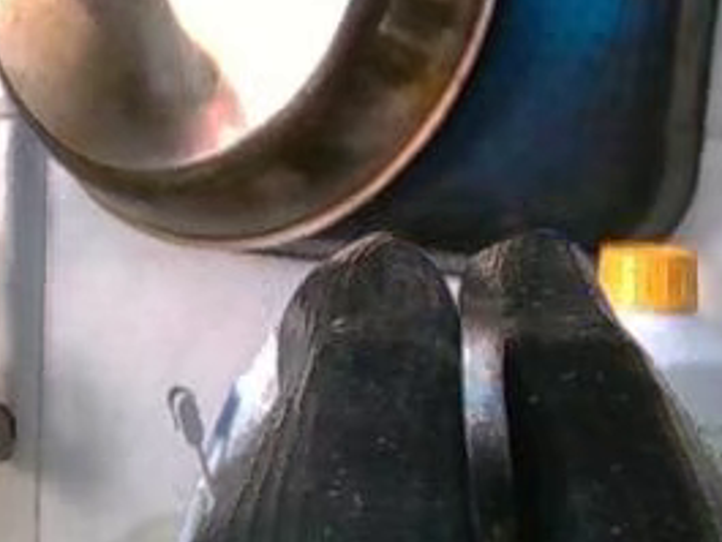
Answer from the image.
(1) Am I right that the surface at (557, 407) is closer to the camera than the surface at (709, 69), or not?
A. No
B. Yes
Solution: B.
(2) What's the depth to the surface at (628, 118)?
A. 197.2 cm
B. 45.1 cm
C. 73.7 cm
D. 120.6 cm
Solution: B.
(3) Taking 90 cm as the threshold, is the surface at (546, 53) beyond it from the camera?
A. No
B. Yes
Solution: A.
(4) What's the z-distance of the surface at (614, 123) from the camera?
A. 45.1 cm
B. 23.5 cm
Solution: A.
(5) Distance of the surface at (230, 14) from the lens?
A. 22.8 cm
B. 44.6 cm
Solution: B.
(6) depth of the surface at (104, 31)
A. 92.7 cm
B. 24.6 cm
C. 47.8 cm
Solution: C.
